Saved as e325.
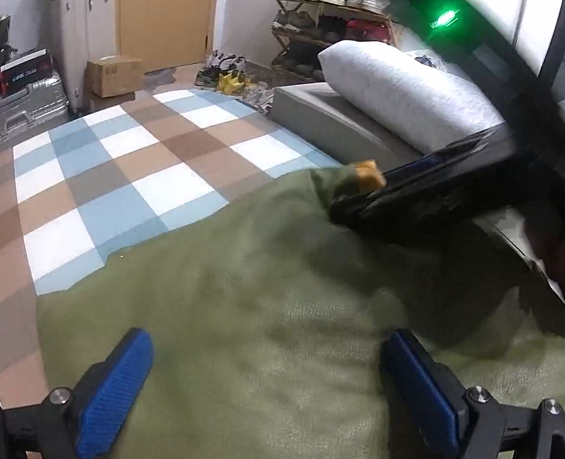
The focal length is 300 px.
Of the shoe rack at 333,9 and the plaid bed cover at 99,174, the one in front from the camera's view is the plaid bed cover.
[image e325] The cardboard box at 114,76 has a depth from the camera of 0.953 meters.
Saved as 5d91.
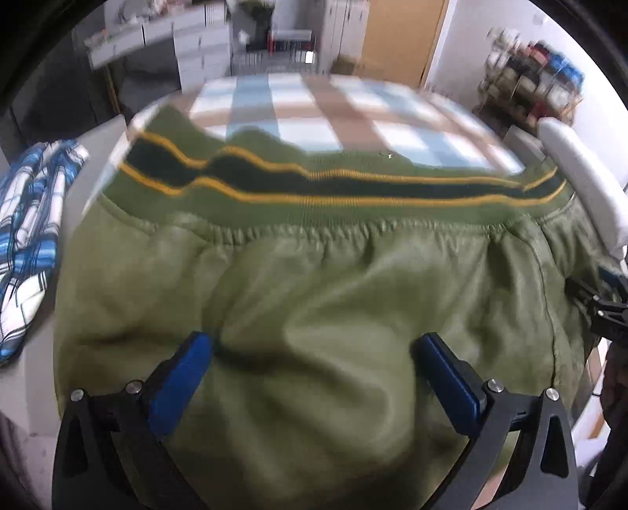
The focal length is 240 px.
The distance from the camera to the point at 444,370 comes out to 0.079 meters.
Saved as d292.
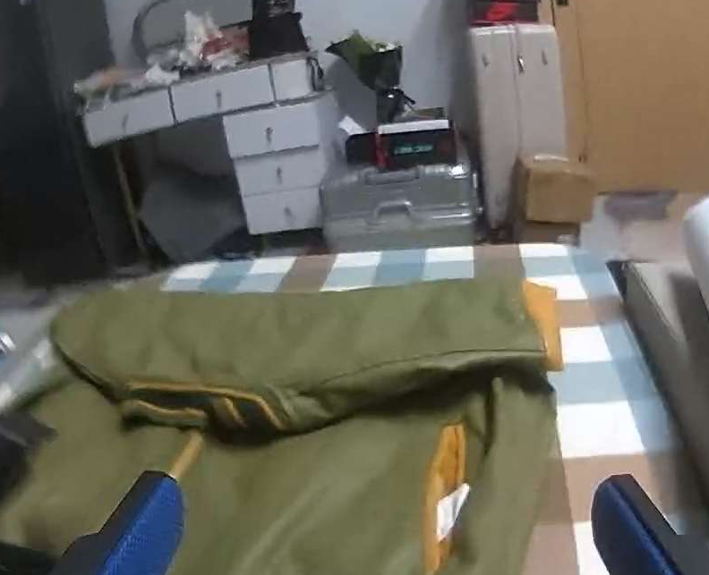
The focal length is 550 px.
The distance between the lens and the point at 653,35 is 1.798 meters.
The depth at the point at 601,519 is 0.100 meters.
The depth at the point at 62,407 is 0.464 meters.
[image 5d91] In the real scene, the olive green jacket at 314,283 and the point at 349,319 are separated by 0.024 meters, point to point.
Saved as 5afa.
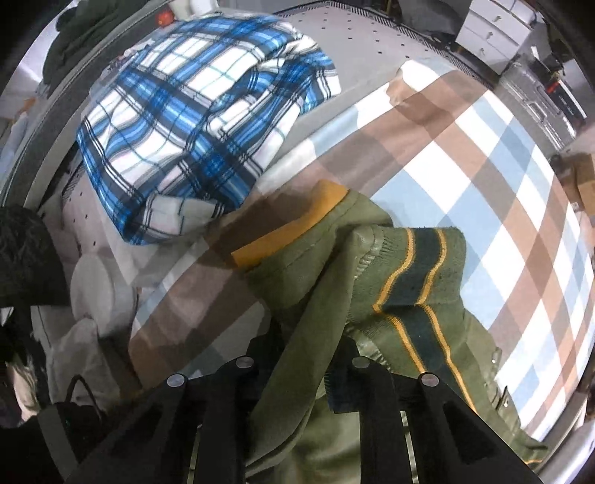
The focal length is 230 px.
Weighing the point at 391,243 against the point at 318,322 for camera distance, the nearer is the point at 318,322.
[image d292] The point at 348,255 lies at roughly 0.736 meters from the camera.
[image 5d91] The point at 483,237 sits 0.143 meters from the camera.
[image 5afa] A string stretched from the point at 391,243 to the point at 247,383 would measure 0.100 meters.
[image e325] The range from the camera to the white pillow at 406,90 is 0.324 meters.
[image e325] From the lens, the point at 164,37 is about 1.607 meters away.
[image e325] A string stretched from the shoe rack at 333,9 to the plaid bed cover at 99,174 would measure 1.273 meters.
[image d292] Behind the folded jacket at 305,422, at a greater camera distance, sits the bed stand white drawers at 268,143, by 1.447 meters.
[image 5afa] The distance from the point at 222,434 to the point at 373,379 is 0.048 meters.
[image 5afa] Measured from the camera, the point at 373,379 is 0.064 meters away.
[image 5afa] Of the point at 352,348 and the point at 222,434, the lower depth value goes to the point at 222,434.
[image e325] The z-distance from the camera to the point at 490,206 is 0.150 meters.
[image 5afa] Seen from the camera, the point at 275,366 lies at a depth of 0.075 meters.
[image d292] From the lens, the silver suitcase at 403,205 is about 1.571 meters away.
